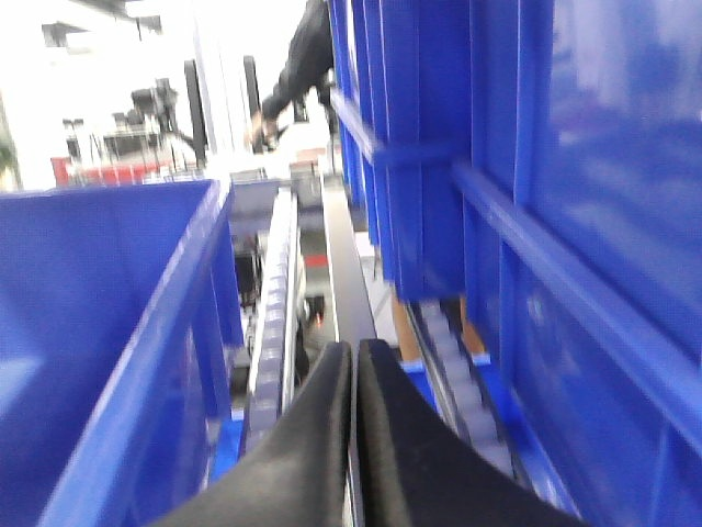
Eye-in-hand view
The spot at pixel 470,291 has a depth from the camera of 53.5 centimeters.
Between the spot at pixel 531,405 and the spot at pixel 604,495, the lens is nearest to the spot at pixel 604,495.
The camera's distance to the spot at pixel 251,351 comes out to 56.9 centimeters.
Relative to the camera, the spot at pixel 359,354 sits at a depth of 11.6 centimeters.
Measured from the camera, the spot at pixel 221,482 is 7.1 centimeters away.
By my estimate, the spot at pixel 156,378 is 23.7 centimeters from the camera.
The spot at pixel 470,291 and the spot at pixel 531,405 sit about 14.1 centimeters from each other.
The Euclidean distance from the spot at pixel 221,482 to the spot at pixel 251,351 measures 51.1 centimeters.
